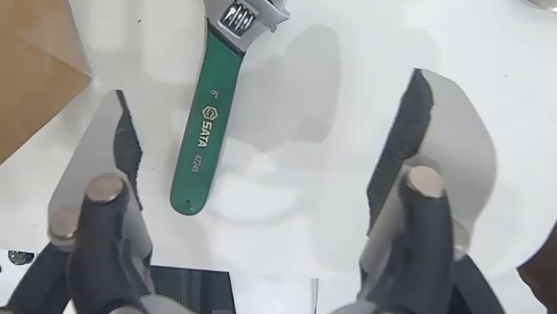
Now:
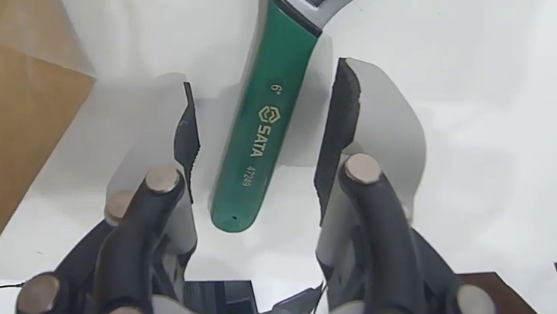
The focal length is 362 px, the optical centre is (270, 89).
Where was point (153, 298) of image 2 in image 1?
on the gripper
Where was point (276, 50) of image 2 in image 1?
[213, 65]
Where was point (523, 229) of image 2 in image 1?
hidden
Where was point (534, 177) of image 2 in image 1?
hidden
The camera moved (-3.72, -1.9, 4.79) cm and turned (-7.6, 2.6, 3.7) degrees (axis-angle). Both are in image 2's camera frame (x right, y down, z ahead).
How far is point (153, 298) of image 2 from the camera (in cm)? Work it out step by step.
In image 1: it moves with the camera, so can't triangulate
Depth ≈ 6.5 cm
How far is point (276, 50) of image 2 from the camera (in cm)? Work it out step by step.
In image 1: (213, 65)
Lens distortion: small
Corrected for the turn = (213, 65) rotated by (7.6, -2.6, -3.7) degrees = (192, 20)
Disparity in x = 192 - 276 = -84 px
Pixels from centre = 192 - 270 = -78 px
Depth = (focal length × move right - pixels from centre × move ahead) / disparity = (362 × (-3.72) - (-78) × 4.79) / (-84) = (-1346.64 - (-373.62)) / (-84) = -973.02 / (-84) = 11.6 cm
